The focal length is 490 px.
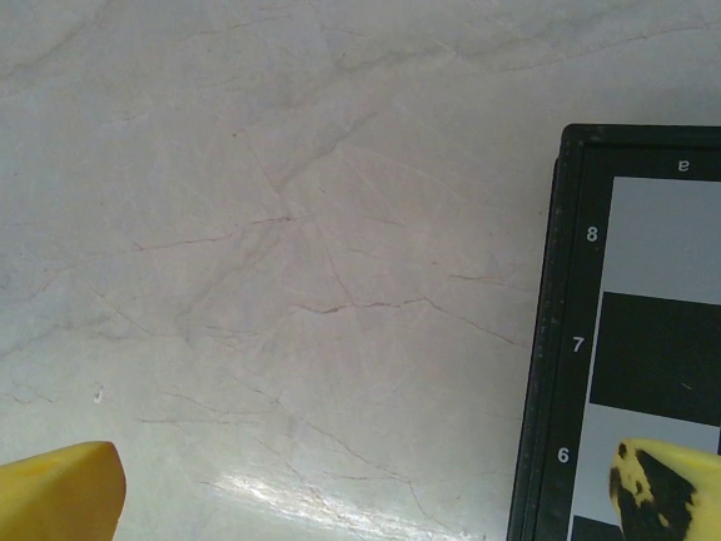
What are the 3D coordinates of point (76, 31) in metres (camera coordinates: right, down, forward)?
(-0.181, -0.153, 0.314)

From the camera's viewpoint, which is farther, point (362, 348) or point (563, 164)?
point (362, 348)

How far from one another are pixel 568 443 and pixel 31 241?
329 millimetres

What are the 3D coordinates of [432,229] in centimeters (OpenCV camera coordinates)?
(3.4, -1.9, 23.4)

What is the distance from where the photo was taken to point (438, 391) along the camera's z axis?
22.8cm

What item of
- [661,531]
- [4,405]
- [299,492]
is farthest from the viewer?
[4,405]

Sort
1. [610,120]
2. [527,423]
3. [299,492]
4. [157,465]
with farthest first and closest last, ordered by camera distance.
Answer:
[157,465] → [299,492] → [610,120] → [527,423]

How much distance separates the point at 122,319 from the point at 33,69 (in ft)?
0.60

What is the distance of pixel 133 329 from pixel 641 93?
0.28 metres

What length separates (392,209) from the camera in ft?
0.79

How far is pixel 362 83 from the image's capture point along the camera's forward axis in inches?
9.86

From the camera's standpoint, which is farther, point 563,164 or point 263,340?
point 263,340

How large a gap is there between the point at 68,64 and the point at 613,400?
35.8 cm

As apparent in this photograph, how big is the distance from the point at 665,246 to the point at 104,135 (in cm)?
30.2

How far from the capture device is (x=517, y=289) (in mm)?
220

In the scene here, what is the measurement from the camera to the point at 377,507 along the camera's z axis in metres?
0.23

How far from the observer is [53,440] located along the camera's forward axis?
11.73 inches

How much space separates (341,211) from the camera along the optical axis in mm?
249

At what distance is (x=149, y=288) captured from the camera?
0.28m

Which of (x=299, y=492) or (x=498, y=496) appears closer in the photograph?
(x=498, y=496)

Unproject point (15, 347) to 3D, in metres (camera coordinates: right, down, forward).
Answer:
(-0.223, 0.050, 0.313)

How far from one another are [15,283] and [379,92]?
26.3 cm

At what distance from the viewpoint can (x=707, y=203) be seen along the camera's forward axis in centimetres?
16.4
